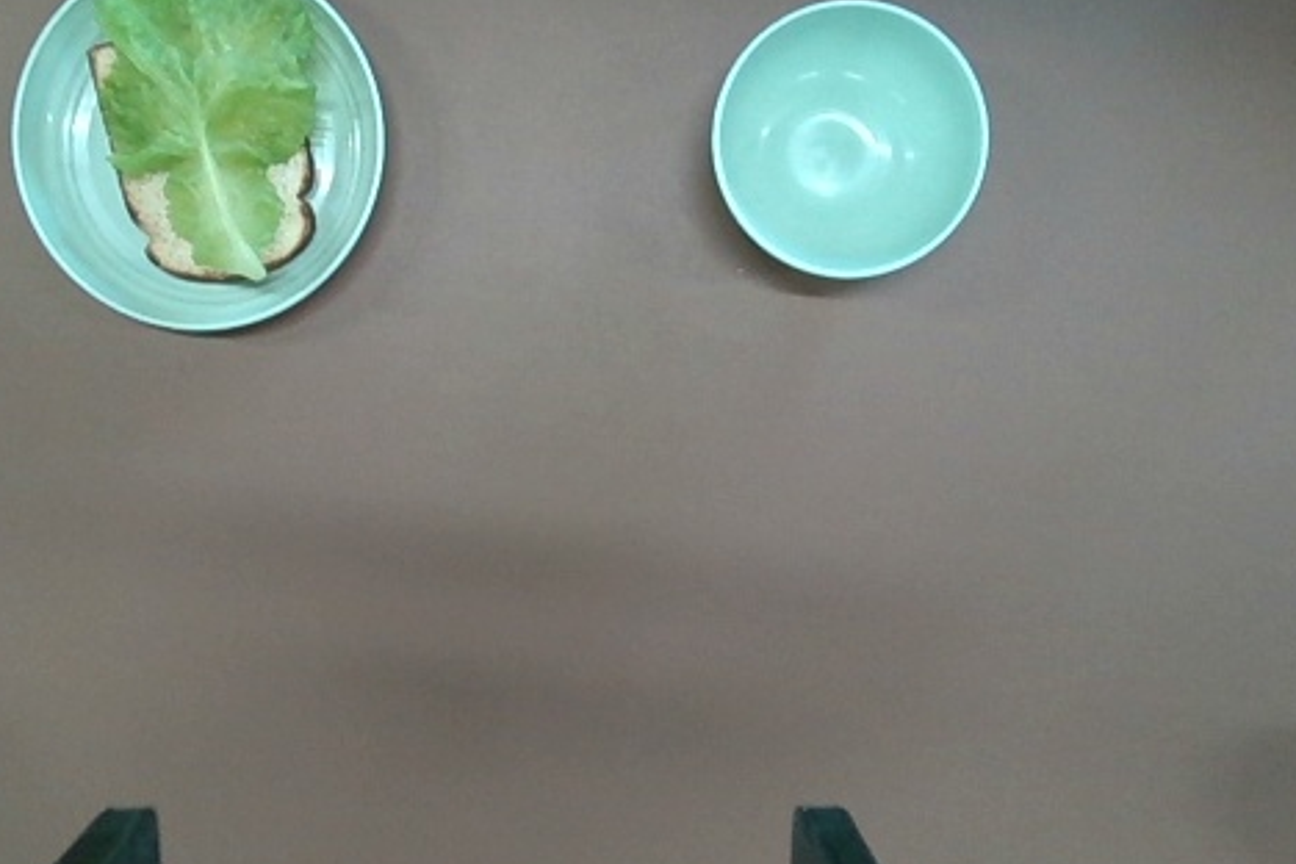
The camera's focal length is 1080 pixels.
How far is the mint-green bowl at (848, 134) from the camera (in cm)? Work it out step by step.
Real size ~ 13.7 cm
Edges: (850, 1), (850, 278)
Size in the image = 278 - 1 = 277 px
Depth = focal length * real size / size in the image = 1080 * 13.7 / 277 = 53.4 cm
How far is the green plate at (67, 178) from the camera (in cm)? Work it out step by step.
Real size ~ 20.0 cm
Edges: (12, 139), (383, 139)
Size in the image = 383 - 12 = 371 px
Depth = focal length * real size / size in the image = 1080 * 20.0 / 371 = 58.2 cm
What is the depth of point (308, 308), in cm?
59.3
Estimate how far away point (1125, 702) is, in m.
0.589
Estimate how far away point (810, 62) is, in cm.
54.8
